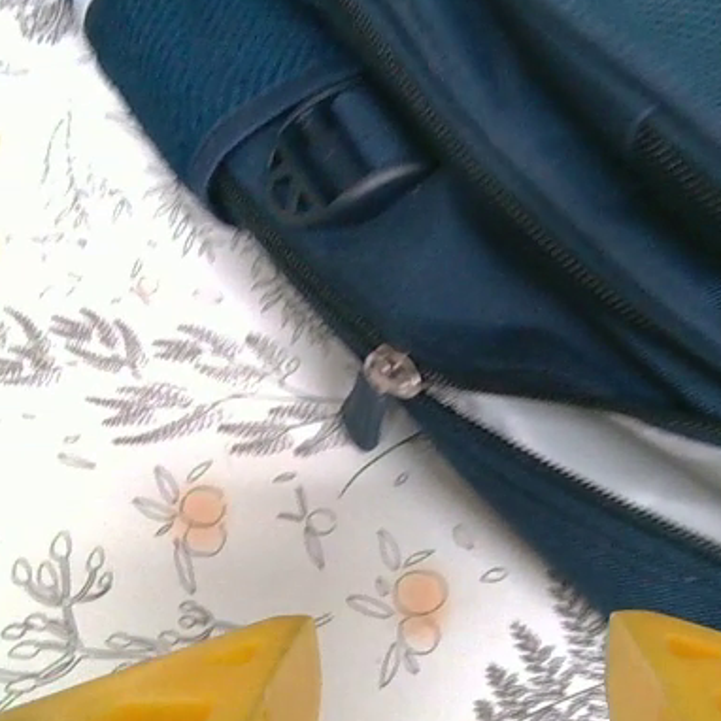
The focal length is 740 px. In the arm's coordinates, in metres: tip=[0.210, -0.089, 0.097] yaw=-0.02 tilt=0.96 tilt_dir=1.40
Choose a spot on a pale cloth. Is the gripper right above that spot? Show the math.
Pale cloth: at (68, 395)
Spot straight below the gripper: (383, 702)
Offset right in the image ≈ -0.083 m
Offset up in the image ≈ 0.071 m
Image right, in the arm's axes = (cos(yaw), sin(yaw)) = (cos(-0.02), sin(-0.02)) = (1.000, -0.020)
Image up, in the arm's axes = (-sin(yaw), cos(yaw)) = (0.020, 1.000)
Move = offset right · image right + offset up · image up = -0.083 · (1.000, -0.020) + 0.071 · (0.020, 1.000) = (-0.082, 0.073) m
New position = tip + move = (0.210, -0.089) + (-0.082, 0.073) = (0.128, -0.016) m
Length of the move = √((-0.082)² + 0.073²) = 0.110 m
Lined up (within 0.02 m)? 0.110 ≥ 0.02, so no
